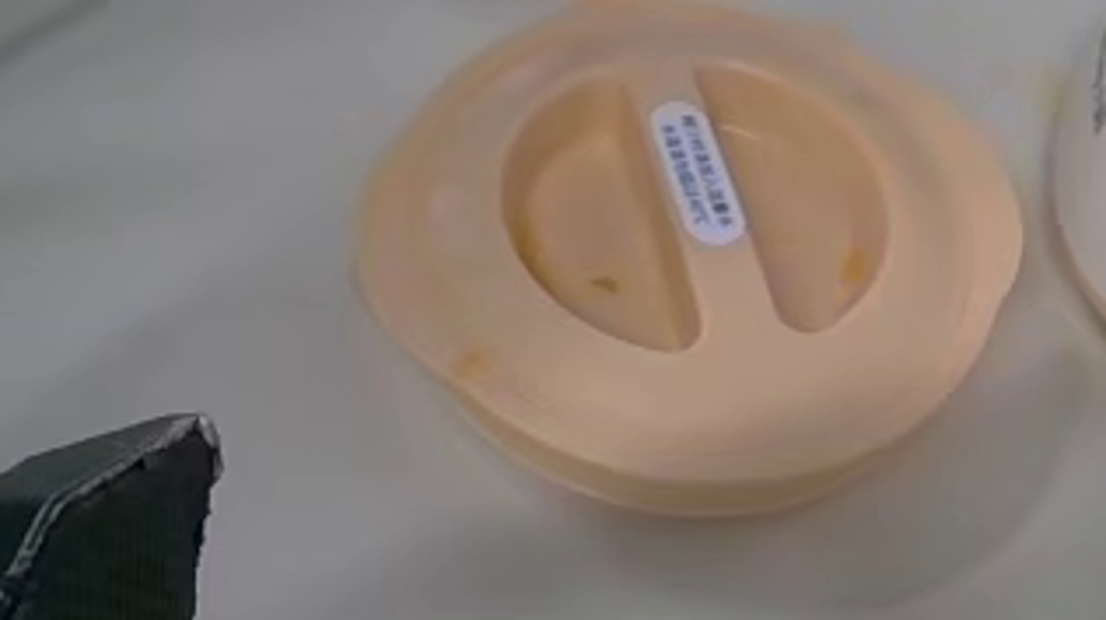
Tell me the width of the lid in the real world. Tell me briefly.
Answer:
125 mm wide.
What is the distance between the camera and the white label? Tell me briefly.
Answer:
Around 290 mm.
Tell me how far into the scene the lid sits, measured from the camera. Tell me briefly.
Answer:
Maybe 277 mm.
